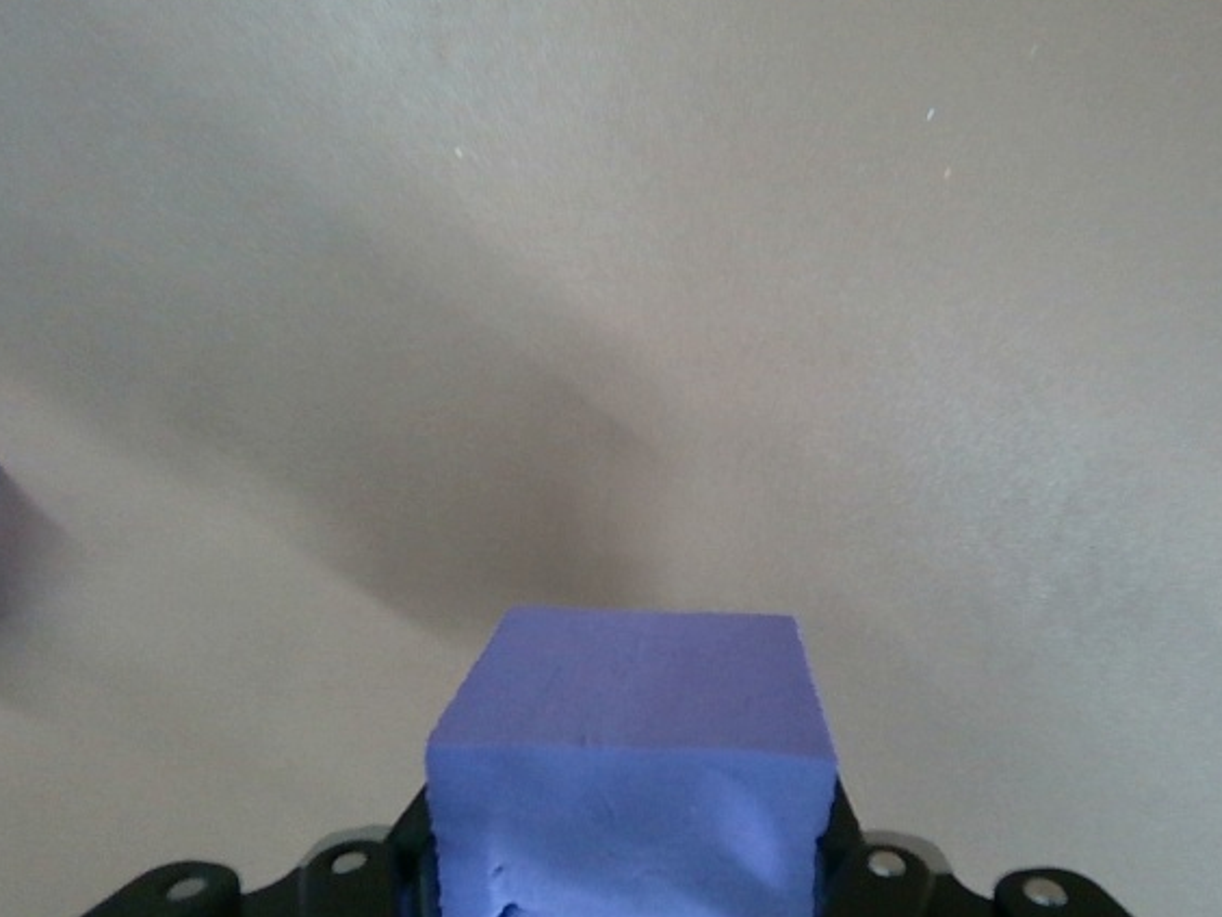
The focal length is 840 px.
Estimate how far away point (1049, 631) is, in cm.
25.1
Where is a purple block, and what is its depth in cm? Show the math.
Location: (633, 770)
Opposite edges: (432, 808), (828, 808)
Span in pixels = 828 - 432 = 396 px
Physical span ≈ 5.7 cm
Distance = focal length × physical span / span in pixels = 840 × 5.7 / 396 = 12.1 cm
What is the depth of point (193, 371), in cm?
22.5
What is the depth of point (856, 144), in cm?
21.1
